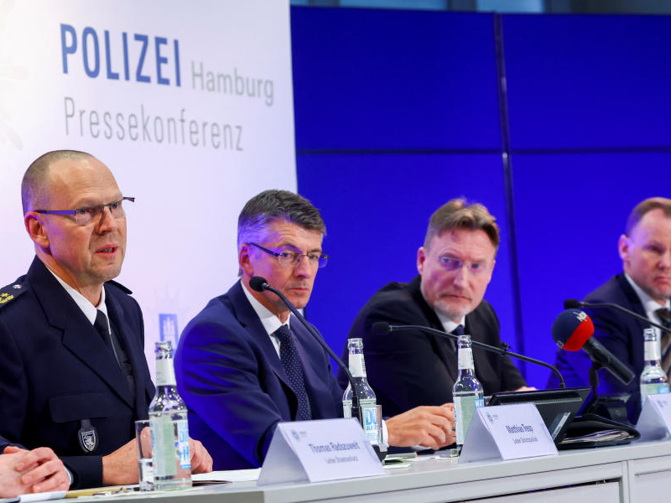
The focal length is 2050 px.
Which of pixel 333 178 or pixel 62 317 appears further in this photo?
pixel 333 178

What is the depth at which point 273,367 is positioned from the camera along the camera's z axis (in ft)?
17.9

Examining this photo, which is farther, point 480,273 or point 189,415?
point 480,273

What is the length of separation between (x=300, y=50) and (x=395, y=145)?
2.35ft

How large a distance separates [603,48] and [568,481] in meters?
7.12

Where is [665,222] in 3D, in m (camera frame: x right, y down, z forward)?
(1.40, -0.12, 8.70)

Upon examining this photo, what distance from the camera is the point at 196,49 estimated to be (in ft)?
23.5

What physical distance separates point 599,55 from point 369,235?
1.73 m

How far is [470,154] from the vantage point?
1029 cm

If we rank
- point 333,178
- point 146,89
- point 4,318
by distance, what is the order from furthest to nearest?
point 333,178
point 146,89
point 4,318

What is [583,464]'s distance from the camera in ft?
12.7

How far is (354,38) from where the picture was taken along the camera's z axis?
9.88 m

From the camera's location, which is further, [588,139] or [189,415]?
[588,139]

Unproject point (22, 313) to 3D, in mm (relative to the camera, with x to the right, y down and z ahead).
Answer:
(-748, 149, 4896)

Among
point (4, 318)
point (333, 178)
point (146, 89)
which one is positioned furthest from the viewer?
point (333, 178)

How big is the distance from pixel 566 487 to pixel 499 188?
6.59 metres

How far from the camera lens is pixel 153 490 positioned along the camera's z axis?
10.6 ft

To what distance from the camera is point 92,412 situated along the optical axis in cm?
484

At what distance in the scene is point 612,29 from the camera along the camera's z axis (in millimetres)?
10731

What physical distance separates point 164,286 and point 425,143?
3.59 m

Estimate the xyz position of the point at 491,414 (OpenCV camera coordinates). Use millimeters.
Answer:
(292, 304, 3829)

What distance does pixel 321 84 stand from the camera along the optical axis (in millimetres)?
9758

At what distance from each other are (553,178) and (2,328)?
607cm
